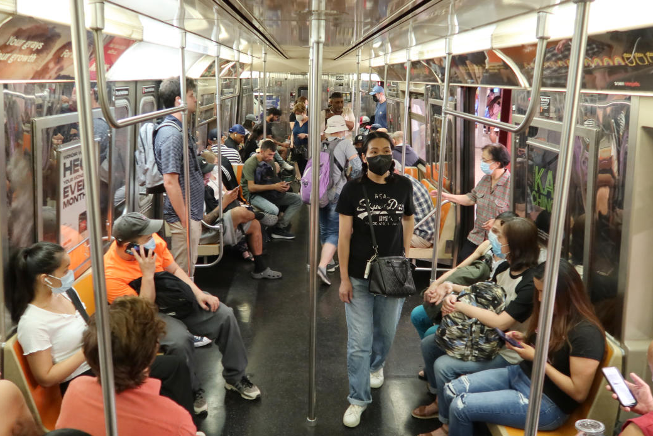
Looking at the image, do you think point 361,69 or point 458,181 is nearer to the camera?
point 458,181

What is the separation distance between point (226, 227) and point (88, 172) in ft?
16.0

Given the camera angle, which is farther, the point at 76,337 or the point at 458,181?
the point at 458,181

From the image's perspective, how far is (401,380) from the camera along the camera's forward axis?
4.26m

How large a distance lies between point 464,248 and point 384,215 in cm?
231

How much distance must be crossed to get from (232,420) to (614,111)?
2.92 metres

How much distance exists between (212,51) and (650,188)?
5.49m

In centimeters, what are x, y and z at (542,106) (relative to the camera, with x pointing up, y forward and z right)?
(81, 424, 158)

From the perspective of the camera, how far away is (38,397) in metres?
3.05

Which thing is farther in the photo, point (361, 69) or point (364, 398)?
point (361, 69)

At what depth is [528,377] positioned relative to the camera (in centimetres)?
307

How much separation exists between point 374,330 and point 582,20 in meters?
2.69

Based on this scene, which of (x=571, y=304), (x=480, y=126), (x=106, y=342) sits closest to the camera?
(x=106, y=342)

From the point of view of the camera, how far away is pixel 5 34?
260cm

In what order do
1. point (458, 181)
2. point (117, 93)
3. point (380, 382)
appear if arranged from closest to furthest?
point (380, 382) → point (117, 93) → point (458, 181)

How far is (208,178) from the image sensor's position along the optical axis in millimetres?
6656

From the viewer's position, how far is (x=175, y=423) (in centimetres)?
214

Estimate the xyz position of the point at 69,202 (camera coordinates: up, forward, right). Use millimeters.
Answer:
(103, 3903, -1752)

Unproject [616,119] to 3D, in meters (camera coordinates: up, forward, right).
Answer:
(0.54, 3.16, 1.58)

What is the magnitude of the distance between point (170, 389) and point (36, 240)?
1242 mm

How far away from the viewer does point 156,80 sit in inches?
240

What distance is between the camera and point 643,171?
2984 mm

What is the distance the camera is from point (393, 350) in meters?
4.73
